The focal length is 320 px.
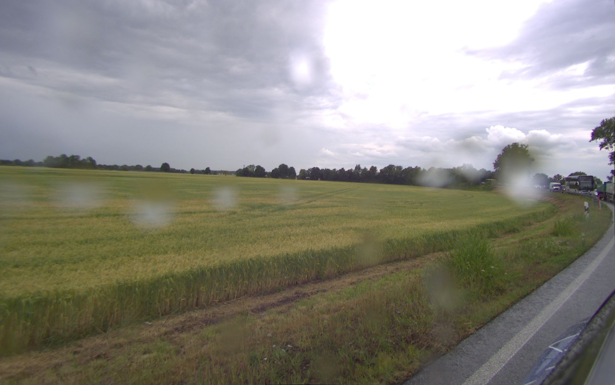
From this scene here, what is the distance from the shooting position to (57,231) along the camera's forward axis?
10396mm

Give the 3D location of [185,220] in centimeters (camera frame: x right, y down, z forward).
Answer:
(-525, 135, 1422)

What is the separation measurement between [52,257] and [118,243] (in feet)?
6.22

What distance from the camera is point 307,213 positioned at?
1909 cm

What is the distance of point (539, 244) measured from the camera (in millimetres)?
8548

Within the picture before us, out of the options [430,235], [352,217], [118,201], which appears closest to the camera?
[430,235]

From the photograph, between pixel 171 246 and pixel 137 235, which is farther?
pixel 137 235

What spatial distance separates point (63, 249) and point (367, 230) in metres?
9.73

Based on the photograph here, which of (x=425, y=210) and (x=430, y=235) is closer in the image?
(x=430, y=235)

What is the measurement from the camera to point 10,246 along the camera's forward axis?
8155 millimetres

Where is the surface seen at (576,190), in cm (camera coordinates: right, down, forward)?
(5341, 33, 6222)

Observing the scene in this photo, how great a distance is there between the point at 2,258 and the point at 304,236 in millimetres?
7727

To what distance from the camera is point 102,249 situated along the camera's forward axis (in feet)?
26.5

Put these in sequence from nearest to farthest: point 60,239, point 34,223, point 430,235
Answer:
point 60,239, point 430,235, point 34,223

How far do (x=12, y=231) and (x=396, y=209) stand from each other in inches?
845

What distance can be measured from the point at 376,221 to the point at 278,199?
17.2 meters

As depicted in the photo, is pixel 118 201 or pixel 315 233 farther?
pixel 118 201

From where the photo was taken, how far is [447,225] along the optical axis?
1452cm

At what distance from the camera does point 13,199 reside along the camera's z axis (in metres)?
21.2

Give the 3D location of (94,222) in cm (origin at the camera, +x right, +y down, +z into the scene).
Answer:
(-859, 134, 1305)

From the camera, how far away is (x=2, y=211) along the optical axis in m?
15.0

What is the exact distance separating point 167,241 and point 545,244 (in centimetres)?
1045

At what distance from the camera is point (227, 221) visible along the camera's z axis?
14702 millimetres
